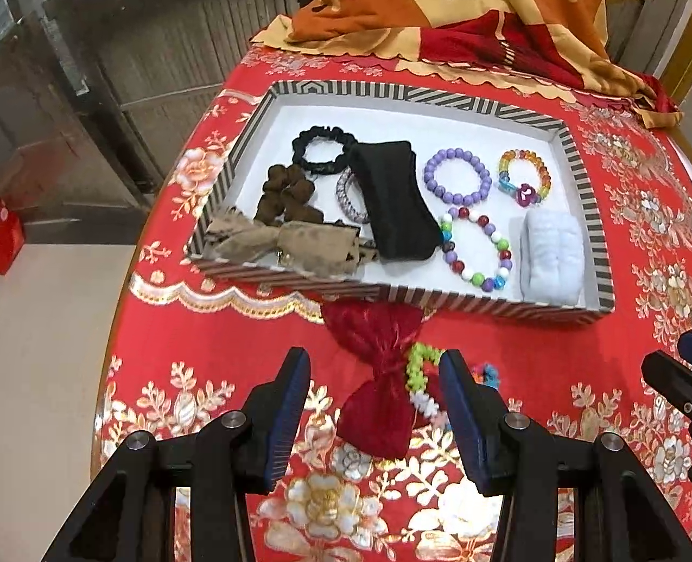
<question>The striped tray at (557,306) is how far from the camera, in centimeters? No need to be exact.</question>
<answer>20 centimeters.</answer>
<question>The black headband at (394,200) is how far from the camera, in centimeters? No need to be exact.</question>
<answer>23 centimeters.</answer>
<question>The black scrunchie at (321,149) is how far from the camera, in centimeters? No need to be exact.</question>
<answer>31 centimeters.</answer>
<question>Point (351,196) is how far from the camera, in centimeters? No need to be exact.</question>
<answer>28 centimeters.</answer>
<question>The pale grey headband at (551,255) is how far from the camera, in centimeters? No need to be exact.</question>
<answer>22 centimeters.</answer>
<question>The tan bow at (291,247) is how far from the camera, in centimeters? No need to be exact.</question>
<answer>23 centimeters.</answer>
